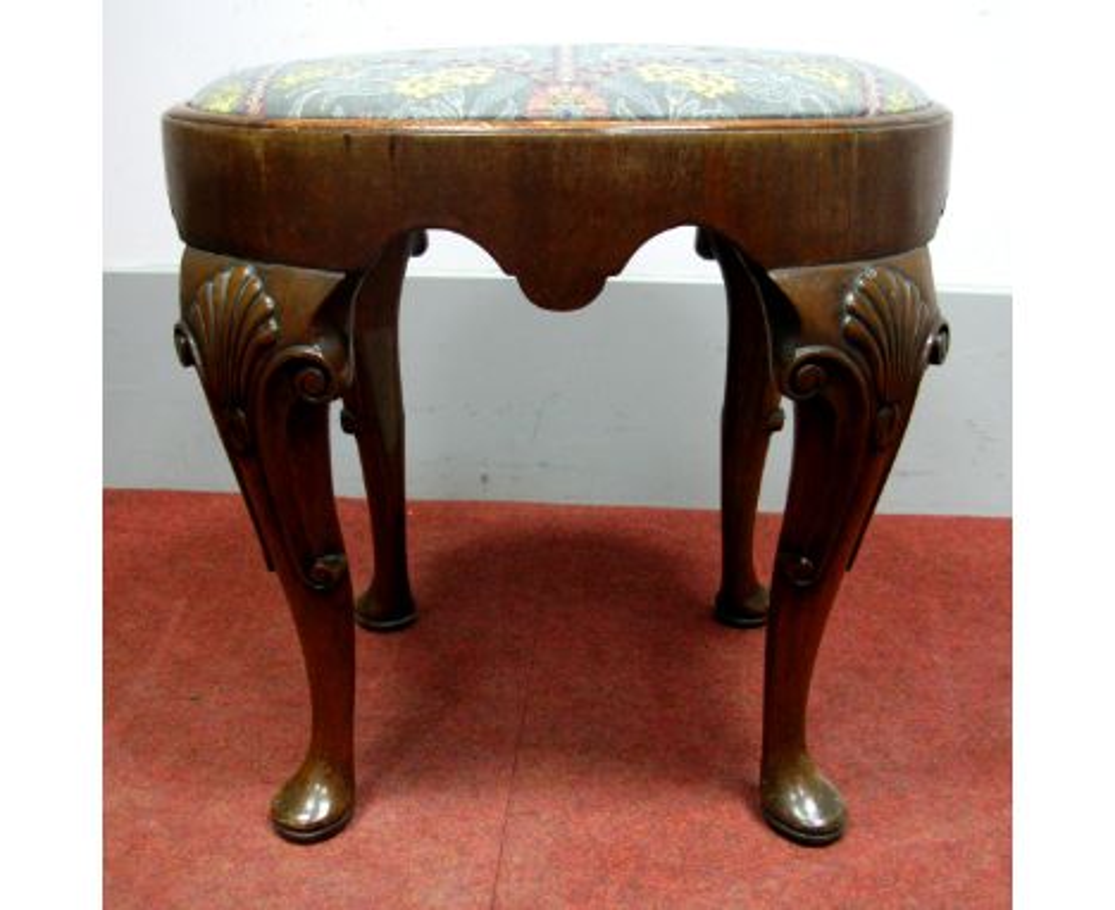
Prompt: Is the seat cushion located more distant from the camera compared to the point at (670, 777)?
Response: No.

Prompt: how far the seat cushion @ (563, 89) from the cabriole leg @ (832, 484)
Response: 34 centimeters.

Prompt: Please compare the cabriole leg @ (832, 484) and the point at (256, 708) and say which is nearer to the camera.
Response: The cabriole leg @ (832, 484).

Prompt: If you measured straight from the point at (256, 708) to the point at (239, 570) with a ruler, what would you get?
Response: 30 centimeters.

